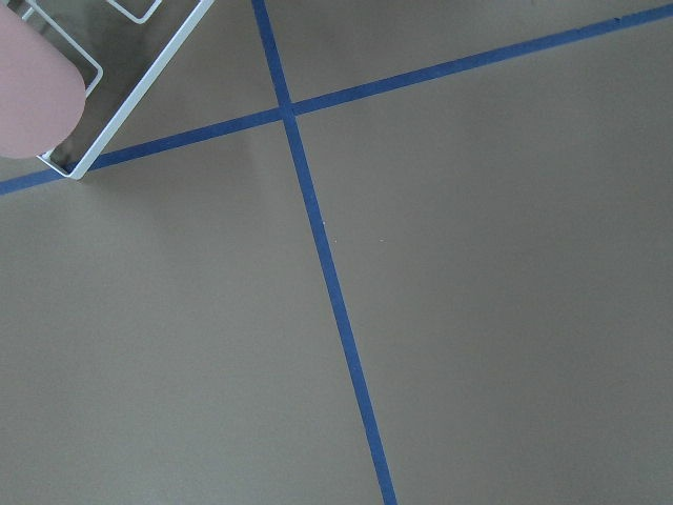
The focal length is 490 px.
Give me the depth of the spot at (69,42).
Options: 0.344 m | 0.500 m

0.344 m

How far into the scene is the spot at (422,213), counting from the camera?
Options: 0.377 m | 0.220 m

0.377 m

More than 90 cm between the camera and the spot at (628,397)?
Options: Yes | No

No

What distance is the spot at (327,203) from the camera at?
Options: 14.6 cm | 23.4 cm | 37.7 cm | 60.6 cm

37.7 cm

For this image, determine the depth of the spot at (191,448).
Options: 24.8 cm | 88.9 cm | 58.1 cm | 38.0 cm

38.0 cm

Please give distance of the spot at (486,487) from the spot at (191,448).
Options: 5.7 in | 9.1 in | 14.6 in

9.1 in

